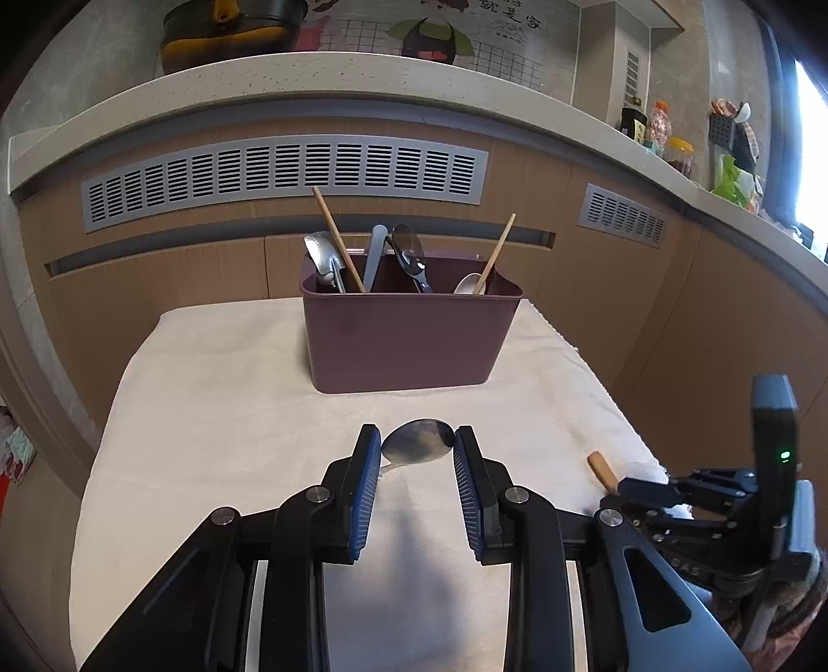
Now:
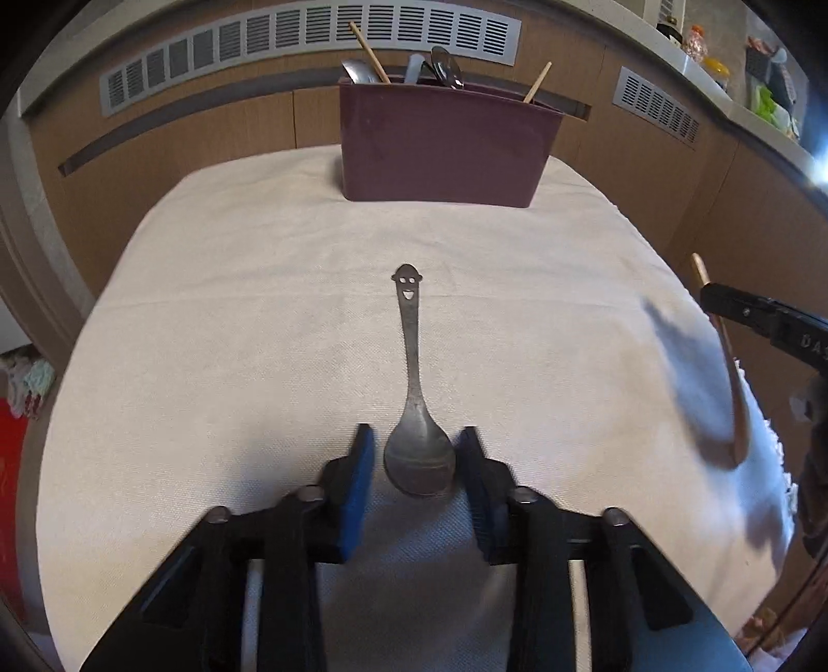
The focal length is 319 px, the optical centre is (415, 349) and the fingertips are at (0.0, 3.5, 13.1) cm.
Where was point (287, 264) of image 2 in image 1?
[265, 474]
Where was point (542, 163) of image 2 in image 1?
[500, 340]
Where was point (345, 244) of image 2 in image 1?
[316, 451]
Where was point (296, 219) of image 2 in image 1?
[270, 415]
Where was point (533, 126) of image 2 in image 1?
[491, 313]
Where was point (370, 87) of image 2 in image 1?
[331, 293]
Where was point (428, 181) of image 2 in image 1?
[390, 375]
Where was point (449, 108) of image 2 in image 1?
[409, 309]
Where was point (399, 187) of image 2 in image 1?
[363, 382]
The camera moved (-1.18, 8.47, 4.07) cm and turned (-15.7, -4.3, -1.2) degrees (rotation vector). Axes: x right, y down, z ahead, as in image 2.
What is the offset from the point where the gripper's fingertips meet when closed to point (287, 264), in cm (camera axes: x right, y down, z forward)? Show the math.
Same point in image 1: (265, 474)
Lens distortion: too large to triangulate
Depth ≈ 18.5 cm
Right of the camera ≈ -8.0 cm
Down from the camera ≈ -5.4 cm
From the fingertips = (right, down, depth) − fingertips = (-8.0, -5.4, 18.5) − (0.0, 3.5, 13.1) = (-8.0, -8.9, 5.4) cm
Between the fingers? no
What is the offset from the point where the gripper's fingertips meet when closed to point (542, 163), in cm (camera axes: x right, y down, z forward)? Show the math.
Same point in image 1: (500, 340)
Lens distortion: too large to triangulate
Depth ≈ 23.3 cm
Right of the camera ≈ 11.3 cm
Down from the camera ≈ -16.7 cm
From the fingertips = (right, down, depth) − fingertips = (11.3, -16.7, 23.3) − (0.0, 3.5, 13.1) = (11.3, -20.2, 10.2) cm
Between the fingers? no
